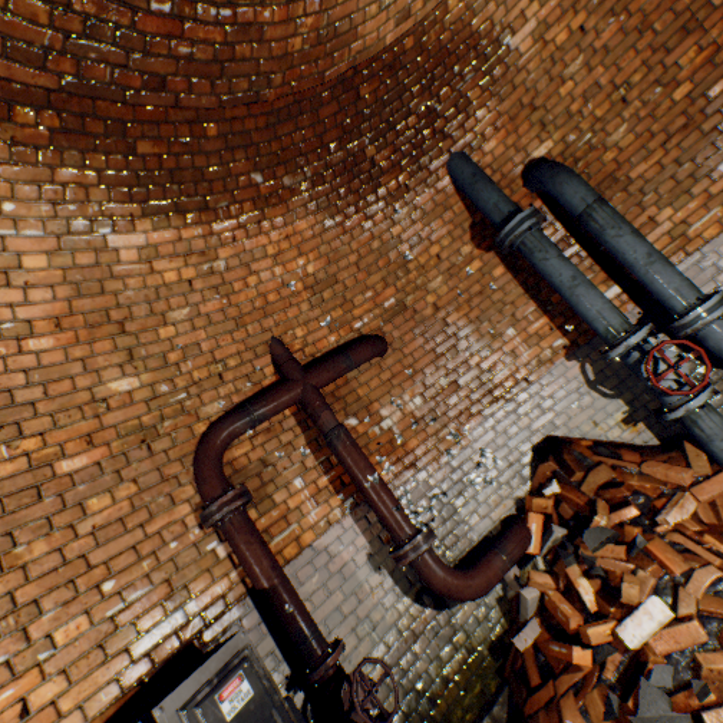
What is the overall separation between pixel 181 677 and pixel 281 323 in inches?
98.0

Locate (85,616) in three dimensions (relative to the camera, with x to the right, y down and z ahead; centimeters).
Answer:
(-150, 137, 245)

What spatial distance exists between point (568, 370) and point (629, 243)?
50.7 inches

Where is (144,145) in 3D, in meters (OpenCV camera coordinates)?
(-1.29, -1.28, 2.62)

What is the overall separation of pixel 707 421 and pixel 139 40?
4384mm

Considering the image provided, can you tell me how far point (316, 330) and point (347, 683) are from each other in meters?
2.58

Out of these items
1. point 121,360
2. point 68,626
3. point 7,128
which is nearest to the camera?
point 7,128

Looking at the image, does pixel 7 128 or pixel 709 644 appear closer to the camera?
pixel 7 128

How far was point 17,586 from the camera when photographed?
2.30m

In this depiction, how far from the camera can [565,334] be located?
4581 mm

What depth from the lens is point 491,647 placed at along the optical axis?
373 centimetres

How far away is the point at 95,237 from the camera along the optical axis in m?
2.66

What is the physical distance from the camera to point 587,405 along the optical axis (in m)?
4.48

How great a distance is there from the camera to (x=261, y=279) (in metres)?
3.70

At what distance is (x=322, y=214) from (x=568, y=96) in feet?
8.07

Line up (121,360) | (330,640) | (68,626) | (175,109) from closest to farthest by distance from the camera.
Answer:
(68,626)
(175,109)
(121,360)
(330,640)

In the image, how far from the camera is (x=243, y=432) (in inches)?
137

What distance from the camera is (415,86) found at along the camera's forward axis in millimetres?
3648

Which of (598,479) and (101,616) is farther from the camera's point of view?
(598,479)

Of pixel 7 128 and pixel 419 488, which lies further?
pixel 419 488

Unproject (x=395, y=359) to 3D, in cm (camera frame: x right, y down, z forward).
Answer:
(31, -3, 445)

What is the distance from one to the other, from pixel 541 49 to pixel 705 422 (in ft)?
10.7

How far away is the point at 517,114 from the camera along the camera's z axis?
413 cm
